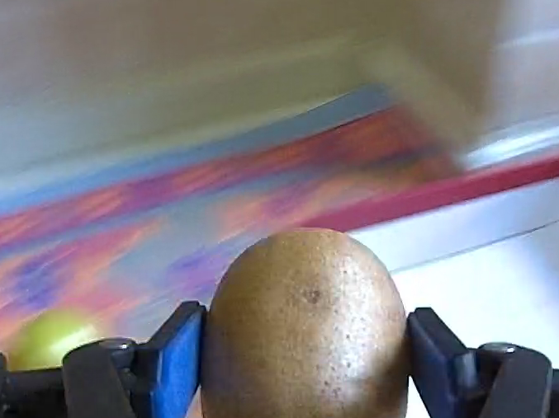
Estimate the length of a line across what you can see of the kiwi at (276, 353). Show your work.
Actual size ~ 4.3 cm
Edge pixels: (203, 348), (408, 362)
Size in the image = sqrt((408 - 203)**2 + (362 - 348)**2) = 205 px
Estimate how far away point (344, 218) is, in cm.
35.9
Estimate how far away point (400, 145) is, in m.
0.492
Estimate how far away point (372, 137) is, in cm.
50.0
